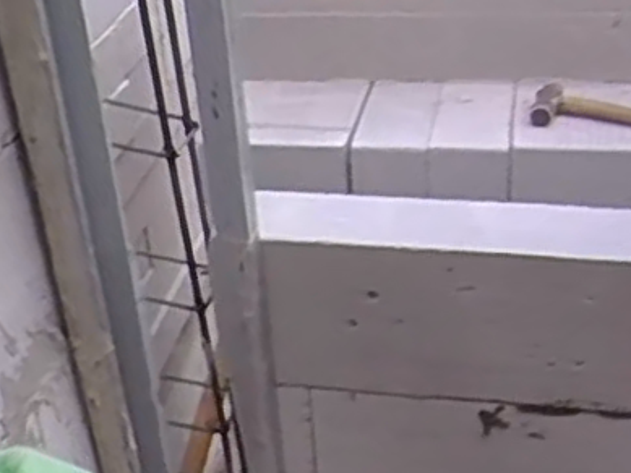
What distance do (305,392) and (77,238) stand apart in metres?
0.416

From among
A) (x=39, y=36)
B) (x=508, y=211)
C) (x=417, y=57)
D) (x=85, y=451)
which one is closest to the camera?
(x=39, y=36)

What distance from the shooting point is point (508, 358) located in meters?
1.047

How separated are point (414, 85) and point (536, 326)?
500 millimetres

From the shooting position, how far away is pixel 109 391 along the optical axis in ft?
2.911

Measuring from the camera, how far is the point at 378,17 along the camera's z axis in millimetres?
1368

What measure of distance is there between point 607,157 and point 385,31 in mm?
378

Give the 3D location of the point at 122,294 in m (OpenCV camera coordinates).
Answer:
(-0.180, 0.054, 0.923)

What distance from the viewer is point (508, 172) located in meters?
1.233

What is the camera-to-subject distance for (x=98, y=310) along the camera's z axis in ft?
2.786

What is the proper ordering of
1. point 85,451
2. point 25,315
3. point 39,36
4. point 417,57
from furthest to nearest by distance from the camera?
point 417,57 → point 85,451 → point 25,315 → point 39,36

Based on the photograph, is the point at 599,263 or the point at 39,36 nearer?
the point at 39,36

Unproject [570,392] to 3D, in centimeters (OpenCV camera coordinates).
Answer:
(27.4, 16.8, 104.7)

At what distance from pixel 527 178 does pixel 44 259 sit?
0.650m

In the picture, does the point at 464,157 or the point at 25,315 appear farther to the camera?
the point at 464,157

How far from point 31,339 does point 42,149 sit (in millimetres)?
163

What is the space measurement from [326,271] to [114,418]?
270 mm

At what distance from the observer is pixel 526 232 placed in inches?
40.09

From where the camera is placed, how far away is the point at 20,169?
778 millimetres

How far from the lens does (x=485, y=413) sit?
1096 mm

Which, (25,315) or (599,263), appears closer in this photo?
(25,315)

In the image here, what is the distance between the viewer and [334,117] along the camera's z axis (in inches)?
52.80

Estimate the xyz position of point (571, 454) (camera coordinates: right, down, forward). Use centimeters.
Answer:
(28.9, 24.6, 109.8)
